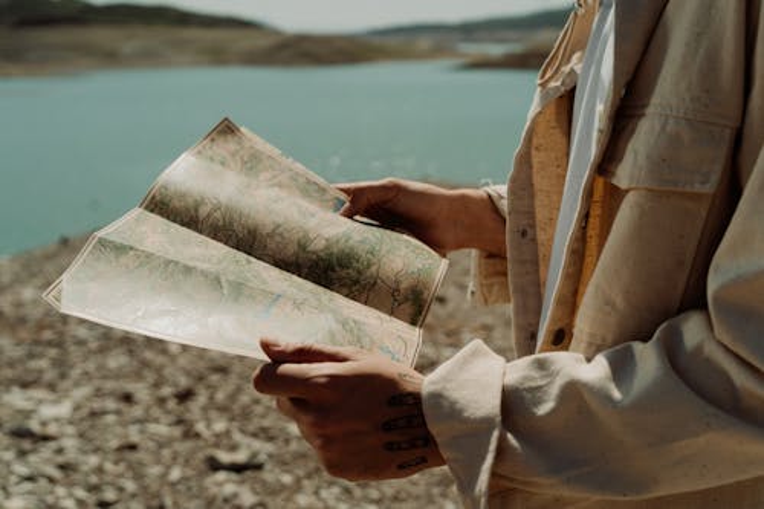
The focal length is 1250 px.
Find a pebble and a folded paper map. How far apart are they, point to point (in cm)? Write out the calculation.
Pebble: at (234, 460), depth ≈ 219.4 cm
Folded paper map: at (252, 260), depth ≈ 103.0 cm
Offset across the image ≈ 38.9 cm
Depth offset = 219.4 − 103.0 = 116.4 cm
Straight-line distance = √(offset across the image² + depth offset²) = √(38.9² + 116.4²) = 122.7 cm
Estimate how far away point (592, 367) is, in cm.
87.1
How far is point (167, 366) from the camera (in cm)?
276.0
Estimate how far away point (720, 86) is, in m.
0.861
